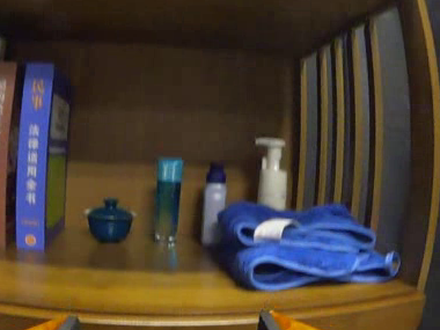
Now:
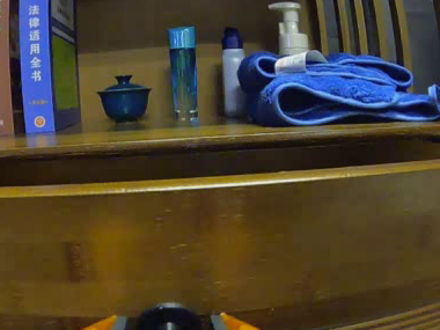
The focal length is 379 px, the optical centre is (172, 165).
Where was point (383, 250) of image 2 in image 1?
out of view
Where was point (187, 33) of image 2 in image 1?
[175, 165]
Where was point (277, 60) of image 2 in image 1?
[256, 228]
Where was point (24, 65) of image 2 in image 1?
[20, 184]
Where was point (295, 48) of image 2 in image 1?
[274, 188]
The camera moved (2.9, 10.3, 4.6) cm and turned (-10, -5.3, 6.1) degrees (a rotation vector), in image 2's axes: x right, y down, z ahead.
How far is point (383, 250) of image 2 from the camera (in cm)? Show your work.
In image 1: out of view, so can't triangulate
Depth by eye ≈ 13.8 cm
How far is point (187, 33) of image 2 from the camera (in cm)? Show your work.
In image 1: (175, 165)
Lens distortion: too large to triangulate
Depth by eye ≈ 47.1 cm
